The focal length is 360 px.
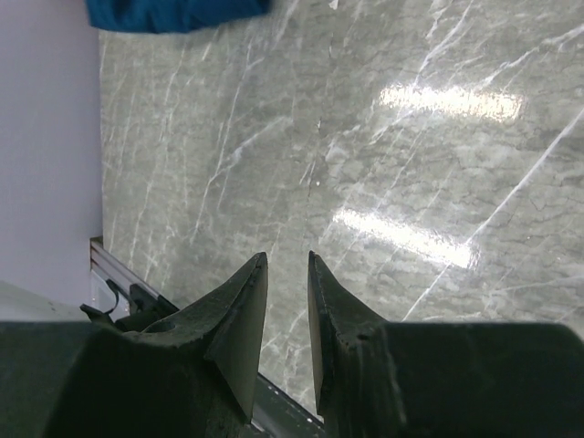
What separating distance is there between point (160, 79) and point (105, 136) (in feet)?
0.709

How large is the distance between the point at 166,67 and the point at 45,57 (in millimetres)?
283

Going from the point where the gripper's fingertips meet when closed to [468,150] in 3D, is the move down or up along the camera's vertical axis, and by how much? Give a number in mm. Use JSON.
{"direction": "up", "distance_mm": 67}

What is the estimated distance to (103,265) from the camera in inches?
28.77

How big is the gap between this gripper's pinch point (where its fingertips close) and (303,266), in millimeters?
231

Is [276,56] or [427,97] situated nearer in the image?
[427,97]

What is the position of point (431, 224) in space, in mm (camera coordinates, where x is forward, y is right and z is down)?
(283, 104, 6)

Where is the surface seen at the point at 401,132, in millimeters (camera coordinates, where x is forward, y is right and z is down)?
(289, 82, -68)

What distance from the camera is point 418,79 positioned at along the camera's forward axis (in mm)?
275

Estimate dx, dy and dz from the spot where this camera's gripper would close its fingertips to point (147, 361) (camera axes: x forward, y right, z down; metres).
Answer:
(-0.104, -0.014, 0.000)

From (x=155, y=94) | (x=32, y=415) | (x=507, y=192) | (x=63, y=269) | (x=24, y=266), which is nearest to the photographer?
(x=32, y=415)

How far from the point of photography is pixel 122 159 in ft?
2.027

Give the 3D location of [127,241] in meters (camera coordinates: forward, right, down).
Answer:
(0.650, -0.313, 0.044)

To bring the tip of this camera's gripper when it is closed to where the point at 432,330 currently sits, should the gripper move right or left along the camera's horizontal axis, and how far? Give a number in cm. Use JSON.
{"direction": "right", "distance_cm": 1.8}

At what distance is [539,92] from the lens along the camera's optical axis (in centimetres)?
22.6

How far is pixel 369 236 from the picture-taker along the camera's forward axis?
0.321 metres

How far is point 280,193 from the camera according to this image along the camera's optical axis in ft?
1.263

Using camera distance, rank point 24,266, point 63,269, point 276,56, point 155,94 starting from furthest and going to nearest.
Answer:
point 63,269 > point 24,266 > point 155,94 > point 276,56

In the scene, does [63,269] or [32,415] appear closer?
[32,415]

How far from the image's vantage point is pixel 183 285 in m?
0.541

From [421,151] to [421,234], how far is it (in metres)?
0.066

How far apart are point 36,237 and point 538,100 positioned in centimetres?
81.4

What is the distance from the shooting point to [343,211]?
33.5 cm

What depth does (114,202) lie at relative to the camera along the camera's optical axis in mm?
664

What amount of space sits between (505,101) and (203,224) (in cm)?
37.3

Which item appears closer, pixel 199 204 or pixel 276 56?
pixel 276 56

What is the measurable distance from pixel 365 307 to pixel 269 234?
0.317 meters
